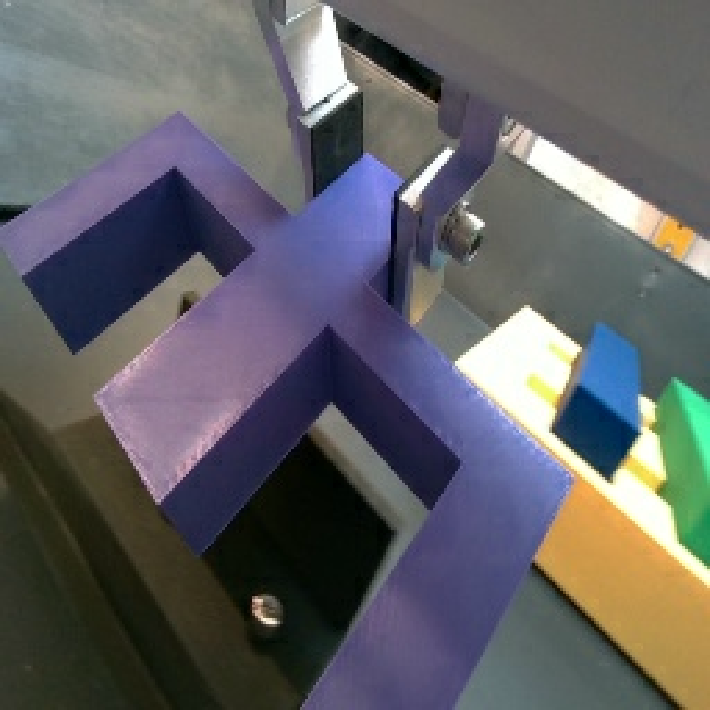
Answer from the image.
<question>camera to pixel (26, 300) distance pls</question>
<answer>Close to 0.221 meters.</answer>
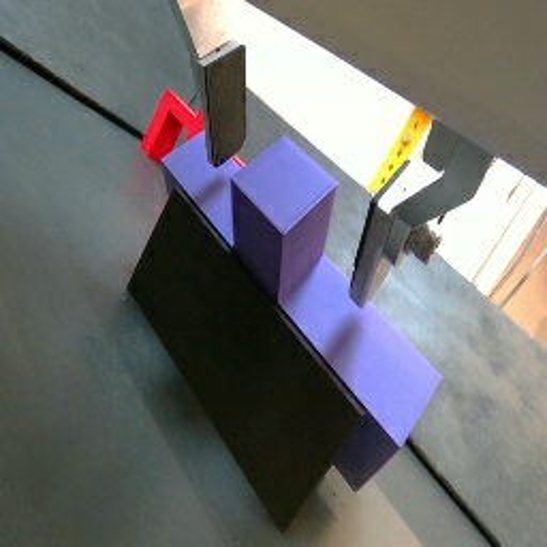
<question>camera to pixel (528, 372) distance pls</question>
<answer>Close to 0.365 meters.</answer>
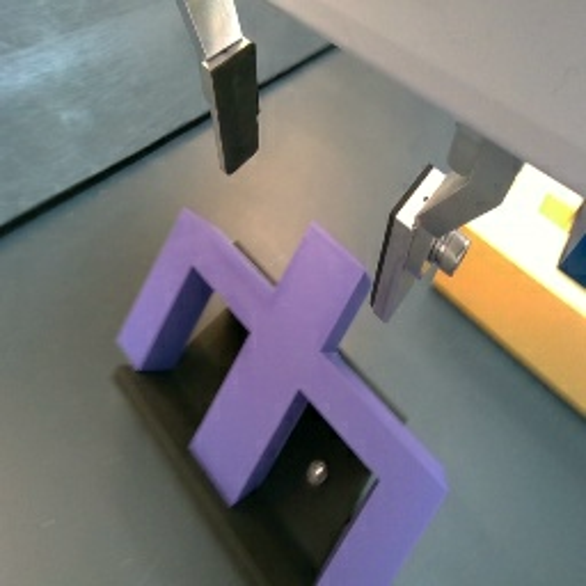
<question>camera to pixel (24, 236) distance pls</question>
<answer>Close to 0.259 meters.</answer>
